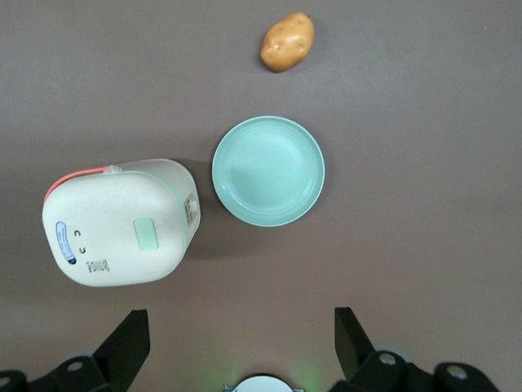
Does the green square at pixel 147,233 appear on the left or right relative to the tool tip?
Left.
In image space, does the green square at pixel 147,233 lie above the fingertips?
Yes.
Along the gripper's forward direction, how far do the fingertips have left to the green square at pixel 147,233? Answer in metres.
0.262 m.
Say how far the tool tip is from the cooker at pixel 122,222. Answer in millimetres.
316 mm.
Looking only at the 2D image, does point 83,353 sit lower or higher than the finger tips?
Lower.
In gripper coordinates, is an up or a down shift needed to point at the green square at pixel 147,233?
Down.
